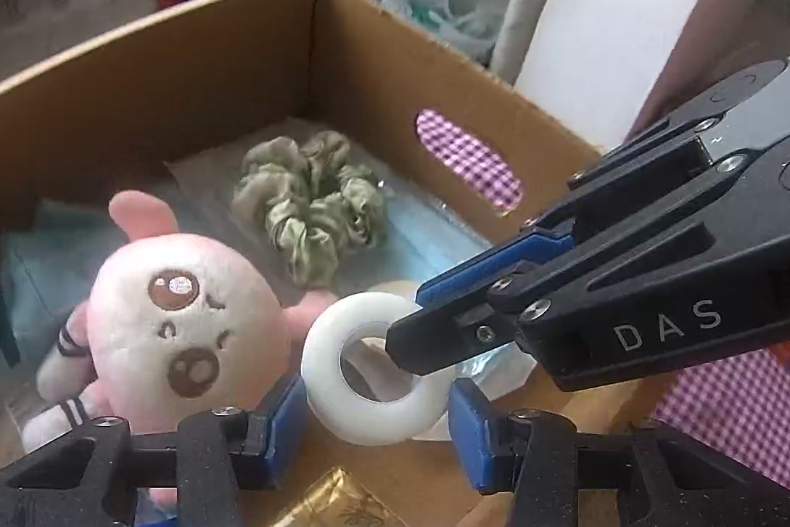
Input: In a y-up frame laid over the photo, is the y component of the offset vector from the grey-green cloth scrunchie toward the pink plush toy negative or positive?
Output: Negative.
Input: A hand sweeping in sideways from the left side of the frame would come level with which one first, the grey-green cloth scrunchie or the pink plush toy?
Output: The pink plush toy.
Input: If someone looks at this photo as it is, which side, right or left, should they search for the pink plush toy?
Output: Left.
